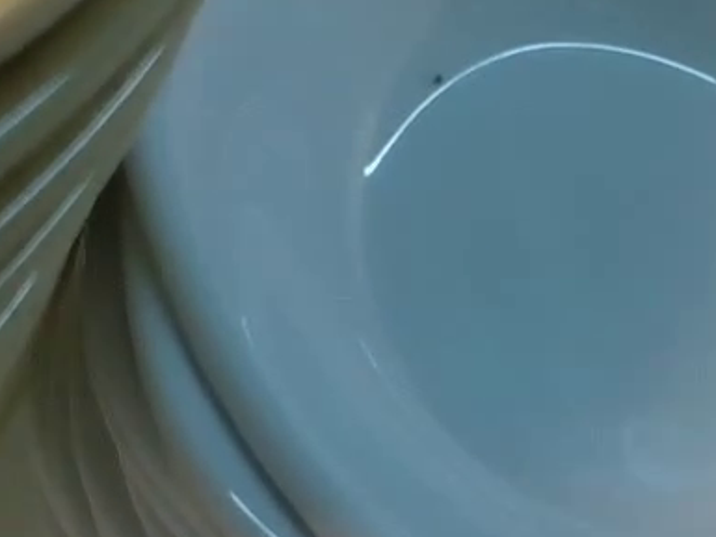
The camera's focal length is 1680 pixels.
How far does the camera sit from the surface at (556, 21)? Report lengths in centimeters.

21.9

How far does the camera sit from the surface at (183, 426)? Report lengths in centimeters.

16.0

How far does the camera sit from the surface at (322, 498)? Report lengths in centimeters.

15.7

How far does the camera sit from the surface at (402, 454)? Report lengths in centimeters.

17.1

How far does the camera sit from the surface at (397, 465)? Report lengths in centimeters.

16.8

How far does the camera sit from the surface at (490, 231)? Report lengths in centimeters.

20.4

